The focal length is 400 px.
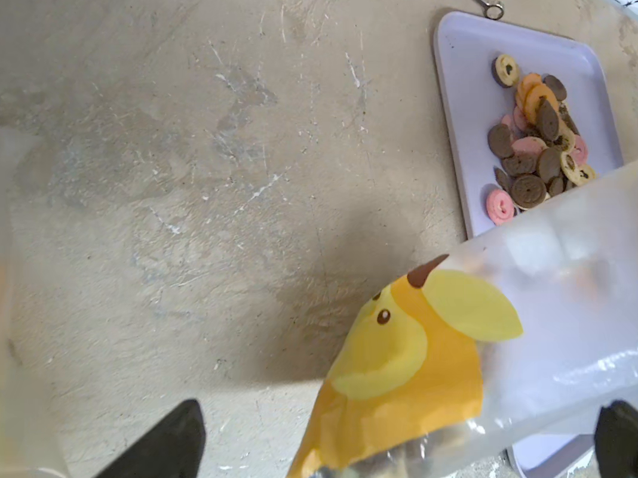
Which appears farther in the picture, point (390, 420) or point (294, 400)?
point (294, 400)

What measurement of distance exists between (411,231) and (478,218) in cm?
7.0

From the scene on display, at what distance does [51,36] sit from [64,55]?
0.034ft

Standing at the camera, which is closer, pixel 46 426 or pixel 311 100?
pixel 46 426

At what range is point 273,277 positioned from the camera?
258 mm

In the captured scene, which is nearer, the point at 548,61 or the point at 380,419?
the point at 380,419

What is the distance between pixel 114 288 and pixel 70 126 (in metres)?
0.08

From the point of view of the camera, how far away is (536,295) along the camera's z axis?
15.0cm

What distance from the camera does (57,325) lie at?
0.720 ft

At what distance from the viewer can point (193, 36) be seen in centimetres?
25.4

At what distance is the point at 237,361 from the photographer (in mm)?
246

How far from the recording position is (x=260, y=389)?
249 millimetres

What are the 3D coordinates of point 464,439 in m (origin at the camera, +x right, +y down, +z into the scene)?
(0.058, 0.074, 0.157)

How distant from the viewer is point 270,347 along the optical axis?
0.830 ft

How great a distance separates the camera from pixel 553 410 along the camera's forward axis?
0.14 m

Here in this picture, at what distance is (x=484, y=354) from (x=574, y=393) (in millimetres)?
35

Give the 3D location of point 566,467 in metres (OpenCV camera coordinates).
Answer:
(0.206, 0.179, 0.315)

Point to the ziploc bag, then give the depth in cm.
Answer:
[454,360], 16.0 cm
